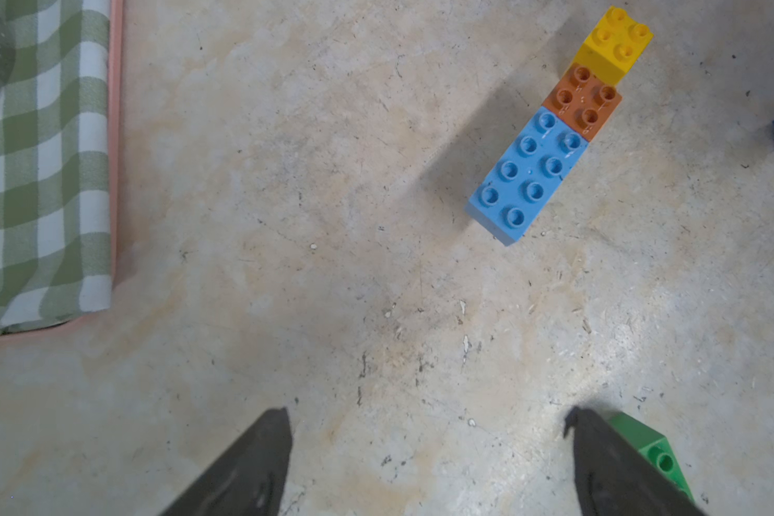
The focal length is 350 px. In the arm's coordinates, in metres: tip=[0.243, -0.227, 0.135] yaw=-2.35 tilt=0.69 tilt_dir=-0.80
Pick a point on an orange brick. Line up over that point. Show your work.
Orange brick: at (583, 101)
Going straight down, the gripper lands at: (413, 353)
Gap right in the image ≈ 0.088 m
Gap up in the image ≈ 0.125 m
Image right, in the arm's axes = (cos(yaw), sin(yaw)) = (cos(-2.35), sin(-2.35)) = (-0.703, -0.711)
Image up, in the arm's axes = (-sin(yaw), cos(yaw)) = (0.711, -0.703)
Move = gap right × image right + gap up × image up = 0.088 × (-0.703, -0.711) + 0.125 × (0.711, -0.703) = (0.027, -0.150) m
Goal = tip + move = (0.243, -0.227) + (0.027, -0.150) = (0.270, -0.377) m
Length of the move = √(0.027² + (-0.150)²) = 0.152 m
Lined up already (within 0.02 m)? 0.152 ≥ 0.02, so no
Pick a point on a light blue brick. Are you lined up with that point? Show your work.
Light blue brick: at (527, 175)
Going straight down, the gripper lands at: (413, 353)
Gap right in the image ≈ 0.056 m
Gap up in the image ≈ 0.087 m
Image right, in the arm's axes = (cos(yaw), sin(yaw)) = (cos(-2.35), sin(-2.35)) = (-0.703, -0.711)
Image up, in the arm's axes = (-sin(yaw), cos(yaw)) = (0.711, -0.703)
Move = gap right × image right + gap up × image up = 0.056 × (-0.703, -0.711) + 0.087 × (0.711, -0.703) = (0.022, -0.101) m
Goal = tip + move = (0.243, -0.227) + (0.022, -0.101) = (0.265, -0.328) m
Length of the move = √(0.022² + (-0.101)²) = 0.103 m
Lined up (within 0.02 m)? 0.103 ≥ 0.02, so no
